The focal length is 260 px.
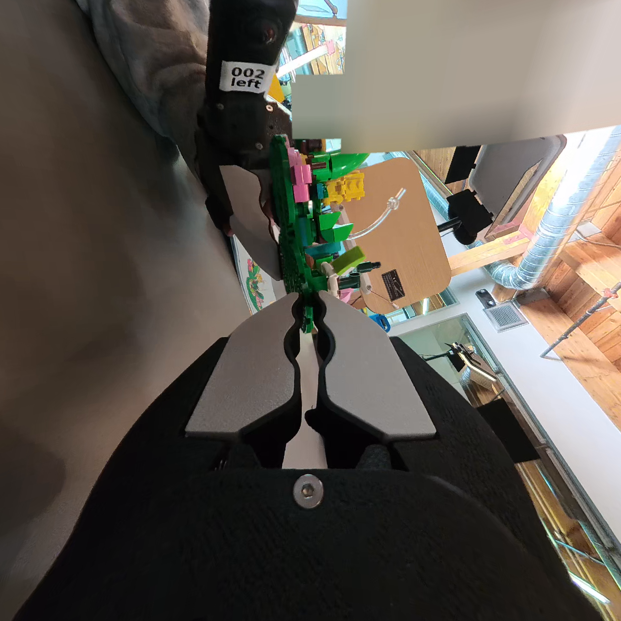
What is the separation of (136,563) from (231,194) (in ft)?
0.635

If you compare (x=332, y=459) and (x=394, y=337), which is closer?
(x=394, y=337)

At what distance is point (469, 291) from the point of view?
4.125 meters

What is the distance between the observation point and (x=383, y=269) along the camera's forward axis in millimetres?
623

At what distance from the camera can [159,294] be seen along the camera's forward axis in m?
0.175

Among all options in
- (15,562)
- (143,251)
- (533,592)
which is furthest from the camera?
(143,251)

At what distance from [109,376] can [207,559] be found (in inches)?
4.49

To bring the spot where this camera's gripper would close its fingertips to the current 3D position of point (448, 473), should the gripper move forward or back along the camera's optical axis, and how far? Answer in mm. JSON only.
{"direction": "back", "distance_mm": 88}

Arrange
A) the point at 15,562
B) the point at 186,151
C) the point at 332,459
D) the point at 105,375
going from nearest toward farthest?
1. the point at 15,562
2. the point at 105,375
3. the point at 186,151
4. the point at 332,459

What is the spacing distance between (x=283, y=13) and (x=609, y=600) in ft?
17.464

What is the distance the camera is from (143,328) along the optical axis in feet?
0.501

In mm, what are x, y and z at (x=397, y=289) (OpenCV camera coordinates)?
(209, -50, 629)

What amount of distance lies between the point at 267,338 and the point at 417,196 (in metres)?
0.664

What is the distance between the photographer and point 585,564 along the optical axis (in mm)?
3089

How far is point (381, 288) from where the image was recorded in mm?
623

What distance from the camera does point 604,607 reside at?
2857 millimetres

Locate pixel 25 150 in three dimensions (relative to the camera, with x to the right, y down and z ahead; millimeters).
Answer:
(-134, -75, 123)

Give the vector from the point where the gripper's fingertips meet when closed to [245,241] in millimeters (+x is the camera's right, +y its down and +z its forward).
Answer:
(-47, -42, 43)

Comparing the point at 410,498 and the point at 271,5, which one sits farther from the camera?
the point at 271,5

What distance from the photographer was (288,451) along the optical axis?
28.6 centimetres

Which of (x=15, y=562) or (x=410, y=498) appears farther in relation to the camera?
(x=15, y=562)

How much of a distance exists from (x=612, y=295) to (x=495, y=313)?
167.3cm

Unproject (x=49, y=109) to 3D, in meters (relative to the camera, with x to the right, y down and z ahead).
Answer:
(-0.143, -0.110, 0.143)

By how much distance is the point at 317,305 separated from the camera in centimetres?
11.8

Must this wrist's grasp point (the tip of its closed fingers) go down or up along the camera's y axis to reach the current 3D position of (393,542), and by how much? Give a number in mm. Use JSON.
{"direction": "down", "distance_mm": 47}

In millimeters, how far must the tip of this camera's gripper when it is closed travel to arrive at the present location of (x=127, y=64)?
247

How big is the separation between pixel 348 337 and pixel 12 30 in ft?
0.776
